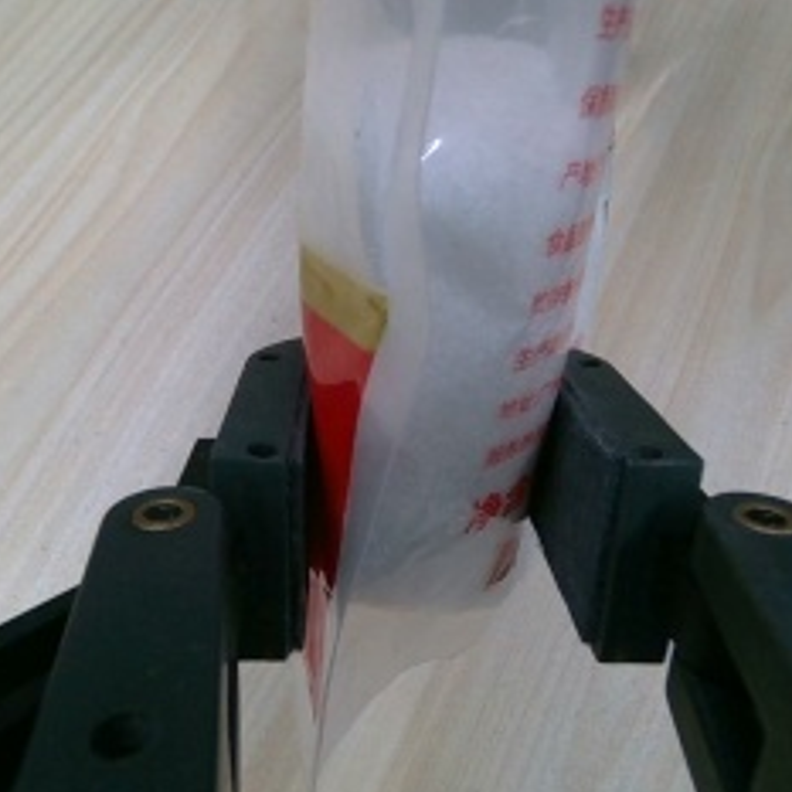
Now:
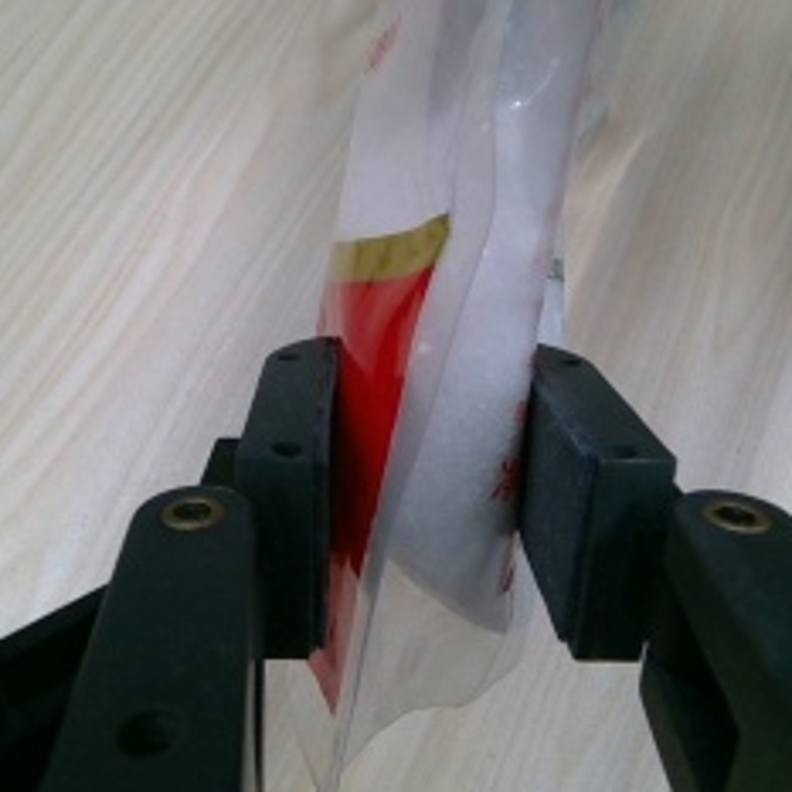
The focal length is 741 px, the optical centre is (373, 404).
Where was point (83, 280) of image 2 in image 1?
[10, 208]
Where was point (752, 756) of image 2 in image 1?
on the gripper
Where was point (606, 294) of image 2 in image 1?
[626, 240]
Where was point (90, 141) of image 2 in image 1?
[32, 58]
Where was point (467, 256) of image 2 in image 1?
moved
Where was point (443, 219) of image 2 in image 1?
moved
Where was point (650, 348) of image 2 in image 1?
[678, 303]
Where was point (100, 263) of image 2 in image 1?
[32, 190]
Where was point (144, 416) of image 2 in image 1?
[68, 364]
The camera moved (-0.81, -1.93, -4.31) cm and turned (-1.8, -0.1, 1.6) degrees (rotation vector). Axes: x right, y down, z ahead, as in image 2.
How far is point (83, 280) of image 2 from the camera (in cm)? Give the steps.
In image 1: (10, 208)
Lens distortion: small
With the camera's turn undone = (10, 208) rotated by (1.8, 0.1, -1.6) degrees = (3, 193)
Shift in y = 193 - 280 = -87 px
Pixels from centre = 193 - 404 = -211 px
Depth = (focal length × move down - pixels from centre × move ahead) / shift = (741 × (-1.93) - (-211) × (-4.31)) / (-87) = (-1430.13 - 909.41) / (-87) = -2339.54 / (-87) = 26.9 cm
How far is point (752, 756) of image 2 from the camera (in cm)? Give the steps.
In image 1: it moves with the camera, so can't triangulate
Depth ≈ 5.8 cm
